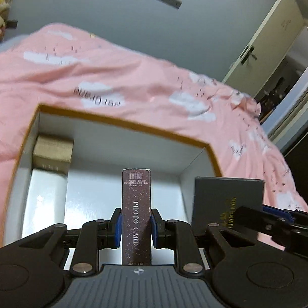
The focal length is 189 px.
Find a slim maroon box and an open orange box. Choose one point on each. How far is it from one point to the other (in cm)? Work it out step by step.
Slim maroon box: at (136, 209), depth ≈ 13.4 cm
Open orange box: at (19, 161), depth ≈ 17.2 cm
Gap across the image ≈ 13.0 cm
Depth gap = 17.2 - 13.4 = 3.8 cm
Total distance = √(gap across the image² + depth gap²) = √(13.0² + 3.8²) = 13.5 cm
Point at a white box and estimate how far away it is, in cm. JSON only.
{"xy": [45, 199], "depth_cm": 23.9}
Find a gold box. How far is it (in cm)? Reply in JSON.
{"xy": [53, 152], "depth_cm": 25.1}
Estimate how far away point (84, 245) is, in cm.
7.7
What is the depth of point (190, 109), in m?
0.63
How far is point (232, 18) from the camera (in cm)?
130.0
